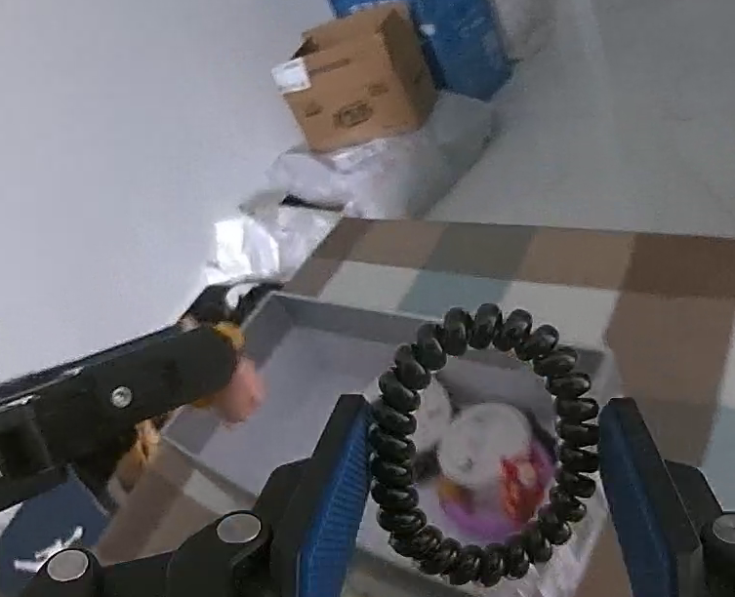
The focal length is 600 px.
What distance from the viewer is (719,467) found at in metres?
0.202

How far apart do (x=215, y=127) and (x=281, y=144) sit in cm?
17.7

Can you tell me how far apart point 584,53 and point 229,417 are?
5.006 ft

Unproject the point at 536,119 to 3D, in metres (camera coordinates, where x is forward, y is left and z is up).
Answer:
(1.260, -0.369, 0.399)

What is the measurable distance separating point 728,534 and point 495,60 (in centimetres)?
148.3

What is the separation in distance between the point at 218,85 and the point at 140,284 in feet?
1.384

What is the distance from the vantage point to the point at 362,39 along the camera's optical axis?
3.484ft

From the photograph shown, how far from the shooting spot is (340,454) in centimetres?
10.1

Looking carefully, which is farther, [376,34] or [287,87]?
[287,87]

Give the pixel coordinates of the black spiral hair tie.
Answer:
(481, 447)

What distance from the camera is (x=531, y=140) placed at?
1.205m

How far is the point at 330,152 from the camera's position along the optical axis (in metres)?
1.245

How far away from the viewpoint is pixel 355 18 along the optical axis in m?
1.185

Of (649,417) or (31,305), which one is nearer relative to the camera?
(649,417)

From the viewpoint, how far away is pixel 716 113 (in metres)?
1.005

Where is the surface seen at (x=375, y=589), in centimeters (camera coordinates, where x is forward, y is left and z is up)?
(23.6, 0.1, -12.3)

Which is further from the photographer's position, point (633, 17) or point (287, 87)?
point (633, 17)

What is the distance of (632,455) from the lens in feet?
0.299
